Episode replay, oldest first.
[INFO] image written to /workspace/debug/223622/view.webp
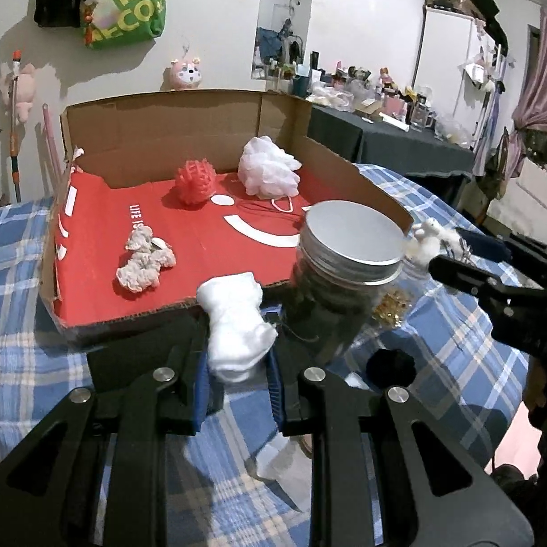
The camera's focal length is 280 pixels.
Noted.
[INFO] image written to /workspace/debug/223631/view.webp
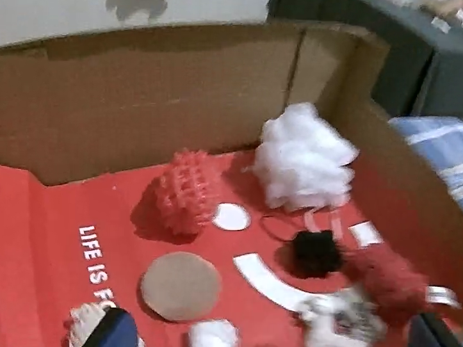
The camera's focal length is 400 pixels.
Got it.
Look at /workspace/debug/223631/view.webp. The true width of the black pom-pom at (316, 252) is 4.2 cm.
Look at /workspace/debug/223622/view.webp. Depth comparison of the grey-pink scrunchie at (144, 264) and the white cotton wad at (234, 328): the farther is the grey-pink scrunchie.
